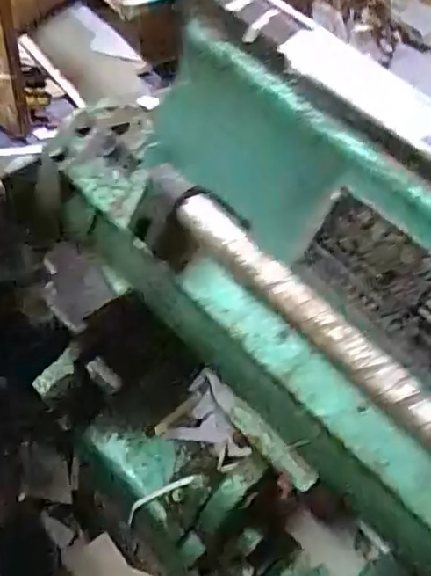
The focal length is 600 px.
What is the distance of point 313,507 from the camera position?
0.876m

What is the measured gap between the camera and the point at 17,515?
1.123 metres

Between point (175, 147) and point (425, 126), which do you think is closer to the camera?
point (425, 126)

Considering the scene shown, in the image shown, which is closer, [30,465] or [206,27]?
[206,27]

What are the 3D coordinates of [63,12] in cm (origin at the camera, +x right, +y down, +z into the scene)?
(-26.8, -48.7, 107.5)

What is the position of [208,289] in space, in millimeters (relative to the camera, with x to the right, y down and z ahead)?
(-6, 2, 578)

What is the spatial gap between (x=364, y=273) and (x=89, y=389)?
0.519 meters

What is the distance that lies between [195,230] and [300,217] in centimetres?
18.0

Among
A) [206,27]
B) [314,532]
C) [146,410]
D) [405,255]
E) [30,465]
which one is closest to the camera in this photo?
[405,255]

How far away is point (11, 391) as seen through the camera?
34.52 inches

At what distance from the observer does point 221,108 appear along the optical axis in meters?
0.703

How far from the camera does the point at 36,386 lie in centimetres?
88.1

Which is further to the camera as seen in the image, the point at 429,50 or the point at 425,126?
the point at 429,50

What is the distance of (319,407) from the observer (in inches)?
20.67

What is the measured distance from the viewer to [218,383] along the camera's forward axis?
0.974 m

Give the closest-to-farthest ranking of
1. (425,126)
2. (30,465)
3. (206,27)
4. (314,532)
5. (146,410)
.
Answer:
(425,126)
(206,27)
(314,532)
(146,410)
(30,465)

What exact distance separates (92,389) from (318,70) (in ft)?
1.958

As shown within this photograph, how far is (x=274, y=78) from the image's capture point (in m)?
0.564

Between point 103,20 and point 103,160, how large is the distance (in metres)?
0.514

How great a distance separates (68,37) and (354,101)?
64.8cm

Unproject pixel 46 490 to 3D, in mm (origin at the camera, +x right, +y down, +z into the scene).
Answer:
(-310, 372, 1130)

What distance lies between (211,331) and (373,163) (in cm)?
27.6

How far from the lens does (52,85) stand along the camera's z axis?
3.001ft
